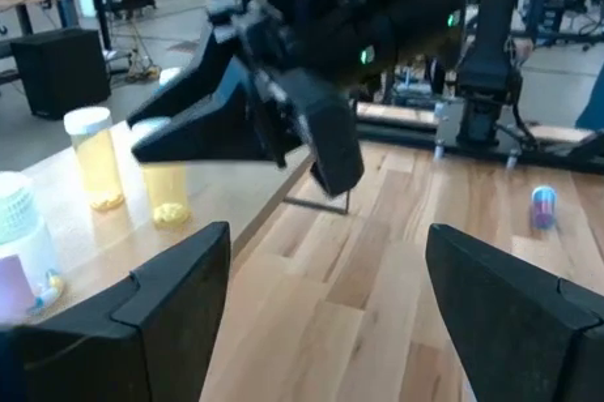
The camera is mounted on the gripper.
what length is the pale yellow bottle near <88, 122>
(Unit: inches) Reply in plain English.
Answer: Best guess, 3 in.
How far is the pale yellow bottle near <88, 122> from where the picture was taken? (Unit: inches) Reply in plain English.
Answer: Depth: 10 in.
